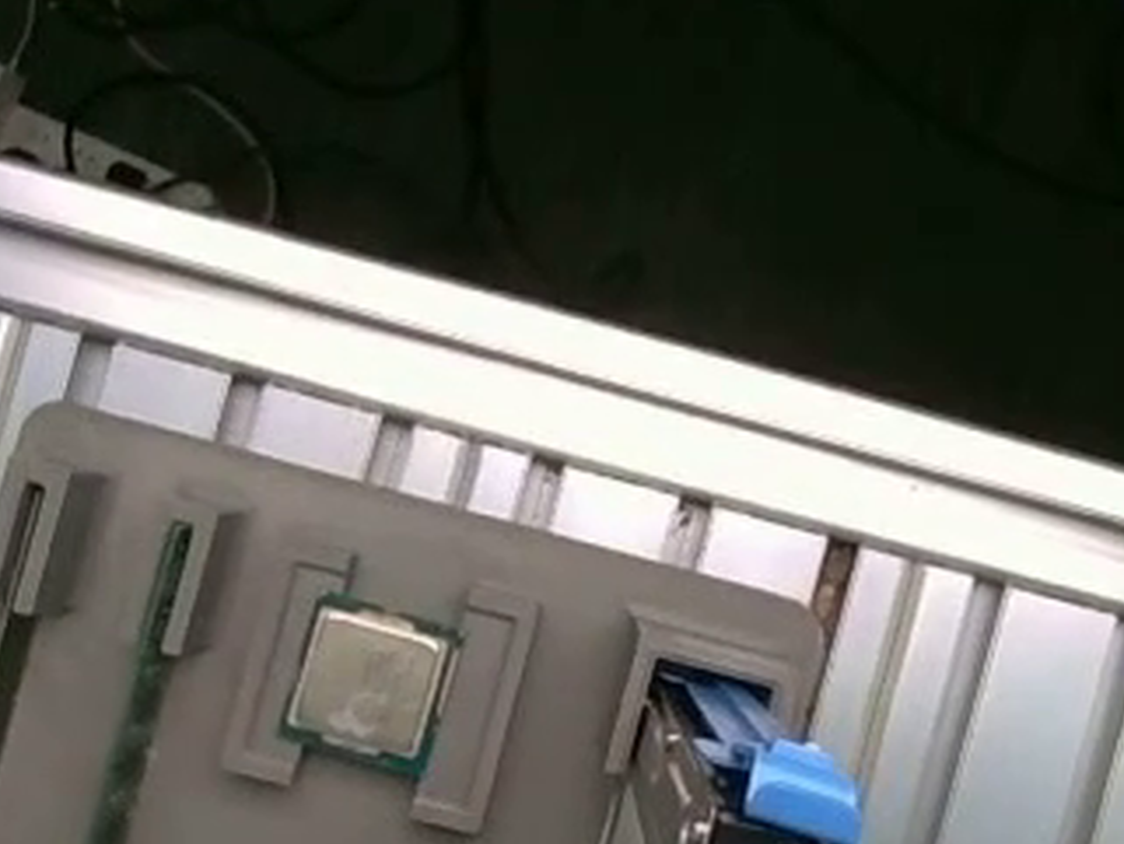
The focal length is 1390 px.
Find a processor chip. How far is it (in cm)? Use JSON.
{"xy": [372, 670], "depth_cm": 33.5}
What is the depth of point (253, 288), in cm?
35.6
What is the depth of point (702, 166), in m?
1.196
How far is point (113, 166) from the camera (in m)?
1.146
